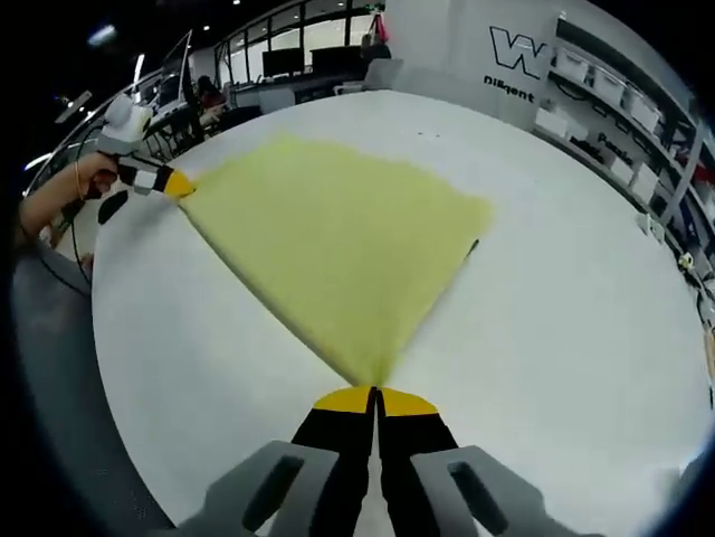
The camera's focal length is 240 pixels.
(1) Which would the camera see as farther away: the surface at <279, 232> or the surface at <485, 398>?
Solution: Farther: the surface at <279, 232>
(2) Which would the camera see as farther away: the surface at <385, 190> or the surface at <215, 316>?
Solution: Farther: the surface at <385, 190>
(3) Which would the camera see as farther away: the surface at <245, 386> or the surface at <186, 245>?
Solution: Farther: the surface at <186, 245>
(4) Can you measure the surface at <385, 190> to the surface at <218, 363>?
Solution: About 220 mm, straight-line.
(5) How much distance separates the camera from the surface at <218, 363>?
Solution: About 124 mm from the camera.
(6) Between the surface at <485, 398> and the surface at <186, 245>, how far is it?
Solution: The distance is about 291 mm.
